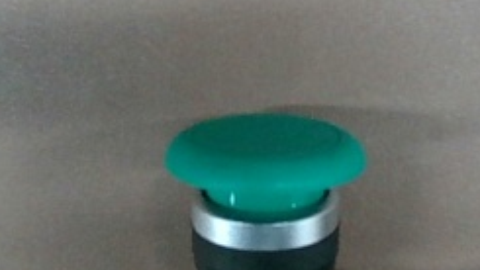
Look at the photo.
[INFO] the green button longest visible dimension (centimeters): 4
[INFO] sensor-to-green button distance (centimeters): 14
